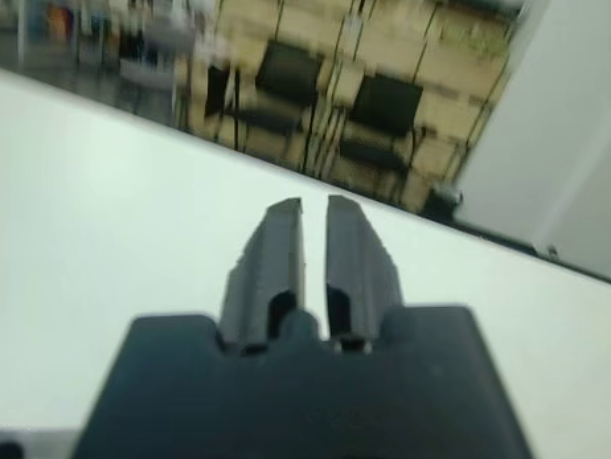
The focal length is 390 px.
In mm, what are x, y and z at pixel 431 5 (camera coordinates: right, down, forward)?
(796, -1408, 2428)

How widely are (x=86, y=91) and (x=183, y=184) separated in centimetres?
291.4

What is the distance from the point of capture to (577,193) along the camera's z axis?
2351 mm

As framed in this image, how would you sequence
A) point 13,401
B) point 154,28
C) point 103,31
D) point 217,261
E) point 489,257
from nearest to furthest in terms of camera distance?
point 13,401
point 217,261
point 489,257
point 154,28
point 103,31

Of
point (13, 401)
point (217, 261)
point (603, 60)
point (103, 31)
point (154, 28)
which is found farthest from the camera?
point (103, 31)

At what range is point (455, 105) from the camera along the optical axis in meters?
2.541

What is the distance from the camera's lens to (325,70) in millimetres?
2689

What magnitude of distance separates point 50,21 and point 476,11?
3584mm

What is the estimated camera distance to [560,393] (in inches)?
13.70

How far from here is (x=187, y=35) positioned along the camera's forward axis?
2.441 meters

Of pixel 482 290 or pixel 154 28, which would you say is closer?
pixel 482 290

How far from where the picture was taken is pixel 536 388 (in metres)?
0.345

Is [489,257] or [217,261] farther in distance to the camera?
[489,257]

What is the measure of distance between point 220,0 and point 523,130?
2.170 metres

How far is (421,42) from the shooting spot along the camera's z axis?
8.129 ft

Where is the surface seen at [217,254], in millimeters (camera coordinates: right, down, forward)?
(-86, 25, 387)

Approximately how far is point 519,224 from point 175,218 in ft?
8.442

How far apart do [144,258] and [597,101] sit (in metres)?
2.647

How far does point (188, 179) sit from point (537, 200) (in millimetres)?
2490

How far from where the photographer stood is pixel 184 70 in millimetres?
2709

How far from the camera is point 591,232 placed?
7.897 ft

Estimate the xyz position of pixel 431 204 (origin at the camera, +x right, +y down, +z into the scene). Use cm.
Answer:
(83.0, -16.5, 256.0)

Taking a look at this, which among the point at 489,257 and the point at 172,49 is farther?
the point at 172,49
